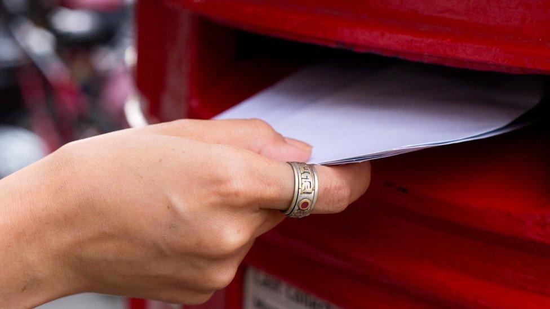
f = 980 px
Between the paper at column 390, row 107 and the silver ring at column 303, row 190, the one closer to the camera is the silver ring.
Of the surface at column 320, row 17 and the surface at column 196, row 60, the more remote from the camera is the surface at column 196, row 60.
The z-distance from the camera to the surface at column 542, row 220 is 346mm.
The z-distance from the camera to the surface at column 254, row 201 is 342mm.
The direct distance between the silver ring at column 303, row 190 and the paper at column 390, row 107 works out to 70mm.
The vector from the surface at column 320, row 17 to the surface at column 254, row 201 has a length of 76mm.
